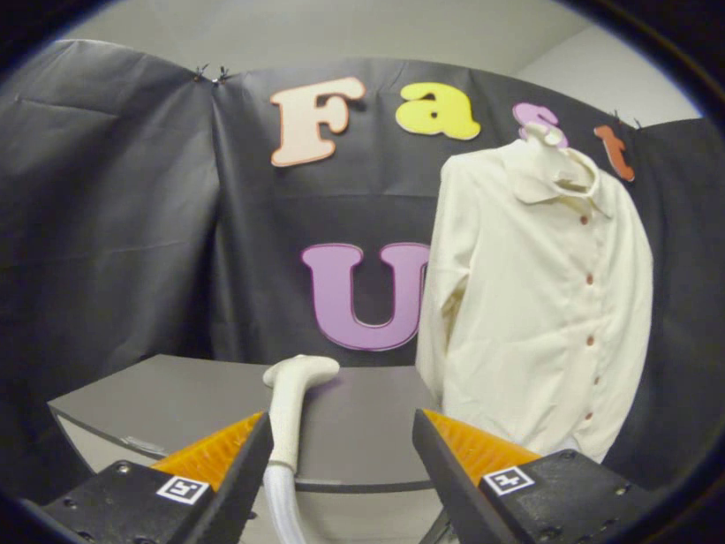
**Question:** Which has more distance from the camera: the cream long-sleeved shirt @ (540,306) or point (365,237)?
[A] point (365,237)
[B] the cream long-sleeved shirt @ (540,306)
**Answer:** A

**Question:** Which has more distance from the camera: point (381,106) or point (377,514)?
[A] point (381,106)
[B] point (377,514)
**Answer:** A

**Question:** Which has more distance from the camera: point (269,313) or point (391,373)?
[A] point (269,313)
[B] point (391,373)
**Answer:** A

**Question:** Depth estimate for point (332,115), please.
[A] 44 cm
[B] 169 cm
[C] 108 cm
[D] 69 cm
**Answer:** D

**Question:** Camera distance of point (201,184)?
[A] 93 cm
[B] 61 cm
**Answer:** B

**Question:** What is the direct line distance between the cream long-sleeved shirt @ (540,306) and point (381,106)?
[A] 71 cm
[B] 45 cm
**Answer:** A

